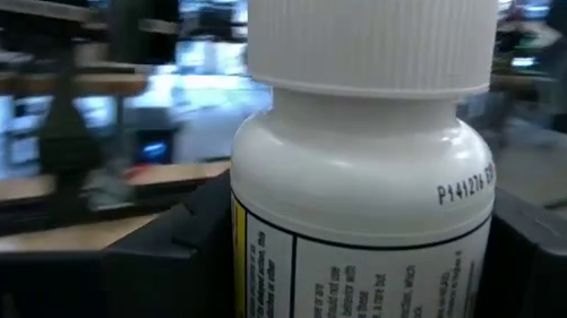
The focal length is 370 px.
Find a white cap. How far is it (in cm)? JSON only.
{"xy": [372, 27], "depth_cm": 5.2}
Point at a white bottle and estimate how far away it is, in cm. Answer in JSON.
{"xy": [362, 175], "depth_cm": 5.4}
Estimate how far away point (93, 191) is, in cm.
57.8
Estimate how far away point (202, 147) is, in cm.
280.9
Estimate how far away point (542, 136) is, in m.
4.21
